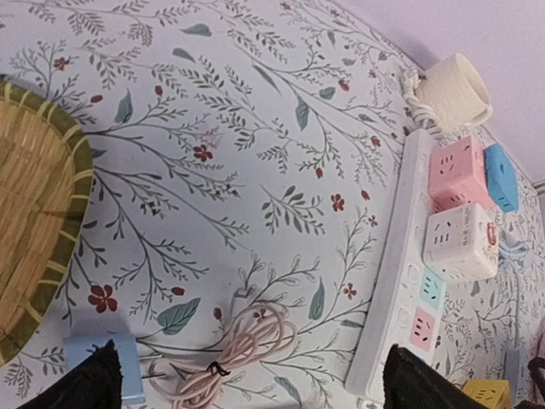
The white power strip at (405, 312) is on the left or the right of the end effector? right
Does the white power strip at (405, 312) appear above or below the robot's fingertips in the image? above
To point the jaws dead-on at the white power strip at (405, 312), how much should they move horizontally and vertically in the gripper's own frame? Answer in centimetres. right 12.9; down 9.9
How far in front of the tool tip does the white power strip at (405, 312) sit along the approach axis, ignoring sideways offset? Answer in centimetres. 11.9
